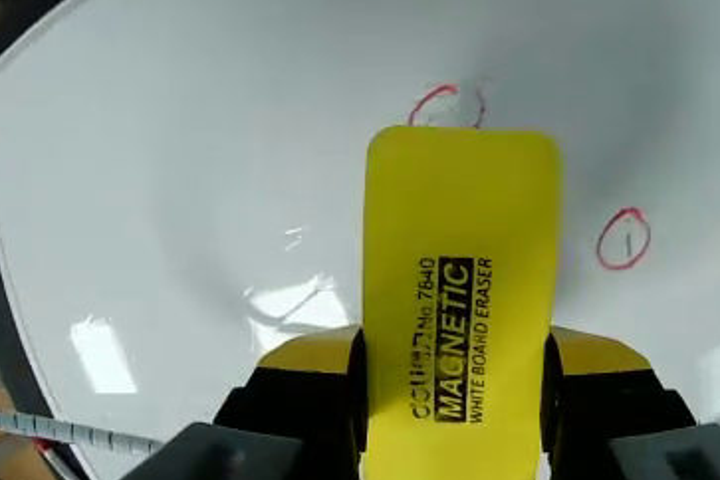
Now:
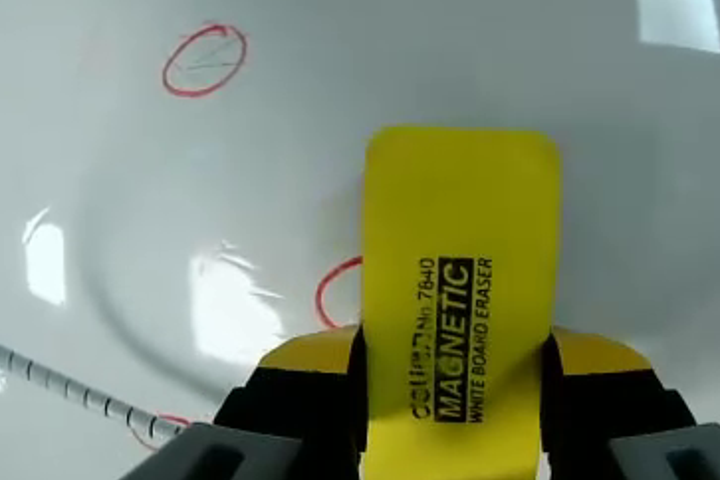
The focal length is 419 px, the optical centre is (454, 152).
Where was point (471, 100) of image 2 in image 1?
[647, 91]
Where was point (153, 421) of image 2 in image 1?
hidden
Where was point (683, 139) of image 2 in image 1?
out of view
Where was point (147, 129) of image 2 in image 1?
hidden
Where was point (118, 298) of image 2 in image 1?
hidden
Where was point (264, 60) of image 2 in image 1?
[502, 103]
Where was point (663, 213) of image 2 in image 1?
out of view
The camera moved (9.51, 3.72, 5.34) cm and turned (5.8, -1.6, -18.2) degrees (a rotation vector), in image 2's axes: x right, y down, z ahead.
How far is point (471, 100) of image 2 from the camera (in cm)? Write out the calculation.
In image 1: (647, 91)
Lens distortion: too large to triangulate
Depth by eye ≈ 13.1 cm
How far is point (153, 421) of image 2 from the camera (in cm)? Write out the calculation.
In image 1: hidden, so can't triangulate
Depth by eye ≈ 11.2 cm
